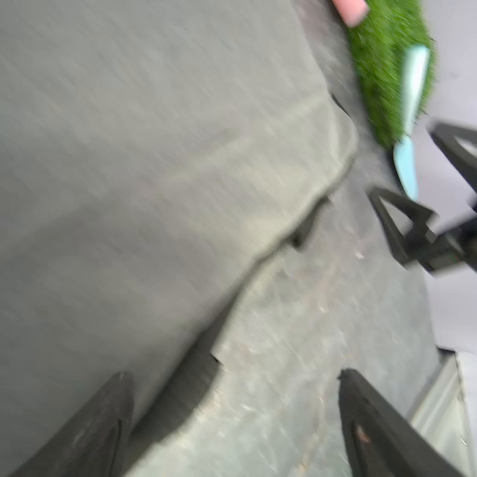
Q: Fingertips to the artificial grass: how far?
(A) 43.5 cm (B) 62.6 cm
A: A
